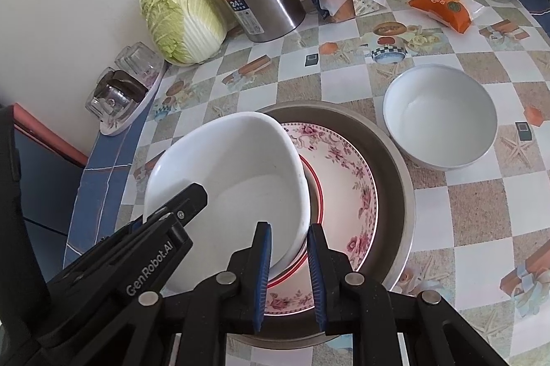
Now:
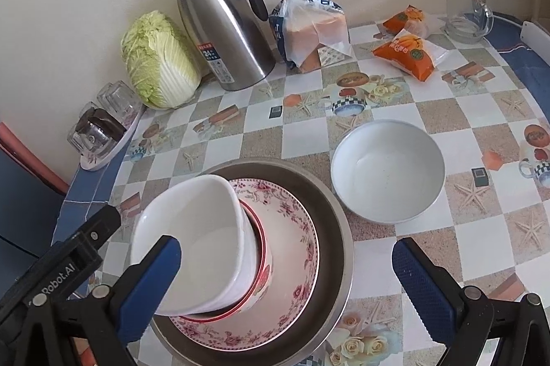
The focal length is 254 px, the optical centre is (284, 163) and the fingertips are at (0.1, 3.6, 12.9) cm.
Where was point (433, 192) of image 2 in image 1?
[487, 140]
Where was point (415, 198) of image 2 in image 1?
[471, 143]
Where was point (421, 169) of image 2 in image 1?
[472, 116]
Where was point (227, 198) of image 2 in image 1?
[275, 137]
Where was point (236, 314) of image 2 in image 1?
[293, 273]
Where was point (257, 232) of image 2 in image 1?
[309, 179]
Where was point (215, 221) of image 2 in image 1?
[255, 165]
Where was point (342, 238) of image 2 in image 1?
[402, 182]
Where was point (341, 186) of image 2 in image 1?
[394, 128]
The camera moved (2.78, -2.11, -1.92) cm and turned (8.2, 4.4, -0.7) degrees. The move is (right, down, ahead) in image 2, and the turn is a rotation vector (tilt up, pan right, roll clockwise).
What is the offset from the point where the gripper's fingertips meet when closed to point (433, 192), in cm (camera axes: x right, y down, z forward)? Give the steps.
In image 1: (487, 140)
Lens distortion: too large to triangulate
Estimated depth ≈ 20.7 cm
Right of the camera ≈ 13.9 cm
Down from the camera ≈ 2.8 cm
Offset = (right, down, depth) - fingertips = (13.9, 2.8, 20.7) - (0.1, 3.6, 12.9) = (13.8, -0.8, 7.8) cm
Between the fingers? no
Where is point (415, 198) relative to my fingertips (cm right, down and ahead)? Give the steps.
In image 1: (471, 143)
Lens distortion: too large to triangulate
Estimated depth ≈ 23.3 cm
Right of the camera ≈ 13.3 cm
Down from the camera ≈ 3.5 cm
Offset = (right, down, depth) - fingertips = (13.3, 3.5, 23.3) - (0.1, 3.6, 12.9) = (13.2, -0.1, 10.4) cm
Between the fingers? no
